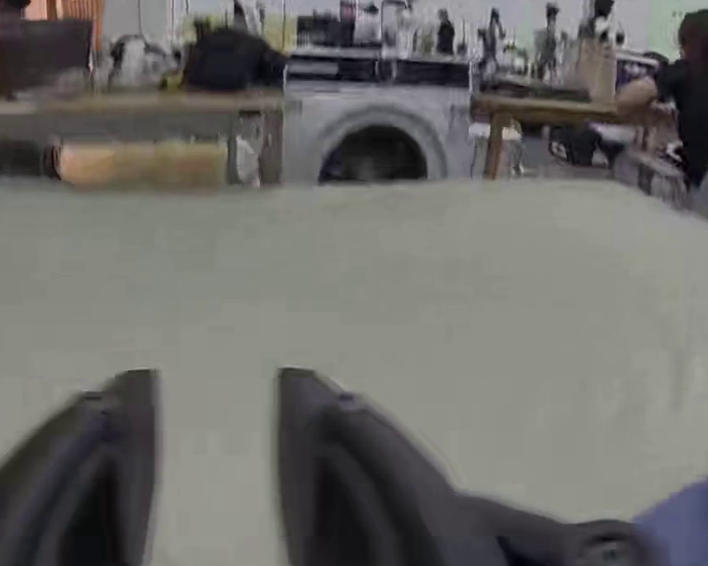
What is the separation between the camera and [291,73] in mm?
1171

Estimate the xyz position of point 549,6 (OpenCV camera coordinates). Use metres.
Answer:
(2.469, -2.912, 4.602)

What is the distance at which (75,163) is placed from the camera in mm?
1412

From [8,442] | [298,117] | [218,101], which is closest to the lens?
[8,442]

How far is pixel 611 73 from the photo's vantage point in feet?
4.870

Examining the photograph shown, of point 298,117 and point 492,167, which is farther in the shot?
point 492,167

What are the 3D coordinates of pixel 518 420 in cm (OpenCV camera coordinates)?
(14.8, 12.3, 40.3)

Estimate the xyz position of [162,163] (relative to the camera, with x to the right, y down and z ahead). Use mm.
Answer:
(-654, -404, 1487)

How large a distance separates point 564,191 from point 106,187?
1062 millimetres

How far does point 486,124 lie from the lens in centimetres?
147.7

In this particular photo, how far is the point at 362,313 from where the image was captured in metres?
0.539

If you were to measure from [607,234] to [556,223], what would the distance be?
0.349 feet

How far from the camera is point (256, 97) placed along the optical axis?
3.370 ft

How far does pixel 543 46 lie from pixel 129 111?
527.9 cm

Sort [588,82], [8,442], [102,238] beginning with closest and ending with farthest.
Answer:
[8,442]
[102,238]
[588,82]

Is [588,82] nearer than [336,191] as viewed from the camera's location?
No

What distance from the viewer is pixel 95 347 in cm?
40.1

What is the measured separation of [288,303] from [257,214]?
12.51 inches

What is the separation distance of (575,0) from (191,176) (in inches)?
247.96

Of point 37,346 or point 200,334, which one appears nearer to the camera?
point 37,346

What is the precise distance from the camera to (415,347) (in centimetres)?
48.9

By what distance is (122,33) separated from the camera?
4.702 metres

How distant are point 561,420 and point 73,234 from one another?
0.668m
